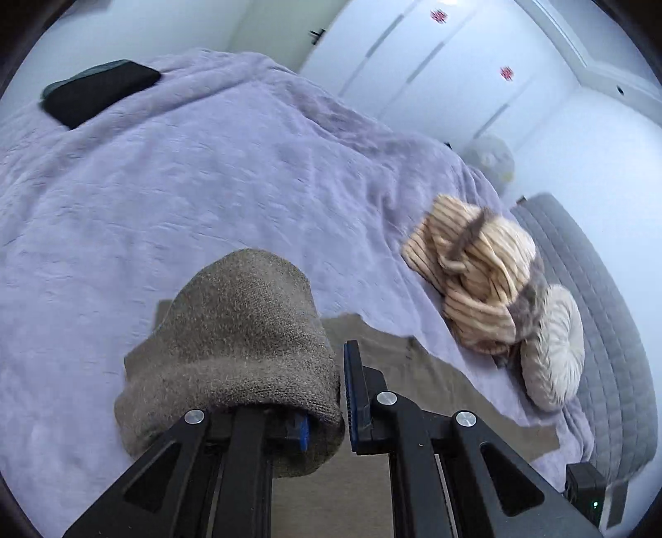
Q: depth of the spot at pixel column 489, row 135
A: 1585mm
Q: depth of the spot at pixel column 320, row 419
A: 76mm
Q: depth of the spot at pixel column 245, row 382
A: 74mm
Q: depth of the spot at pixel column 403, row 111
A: 1662mm
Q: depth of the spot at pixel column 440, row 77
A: 1380mm
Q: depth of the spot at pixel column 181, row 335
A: 104mm
